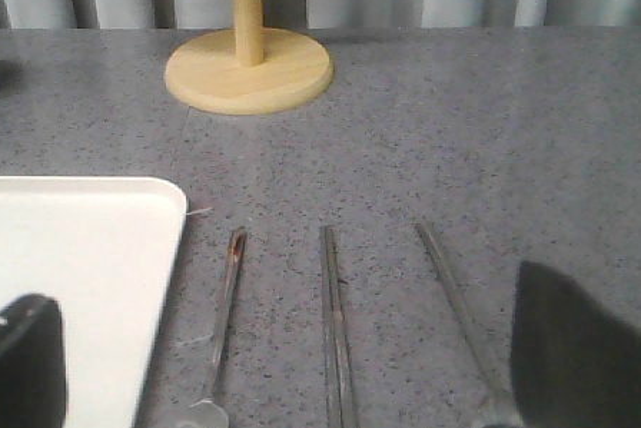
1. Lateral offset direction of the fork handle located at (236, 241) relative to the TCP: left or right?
left
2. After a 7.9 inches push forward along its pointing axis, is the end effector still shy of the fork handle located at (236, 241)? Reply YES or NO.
YES
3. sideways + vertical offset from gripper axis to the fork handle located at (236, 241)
1.3 inches to the left; 5.5 inches down
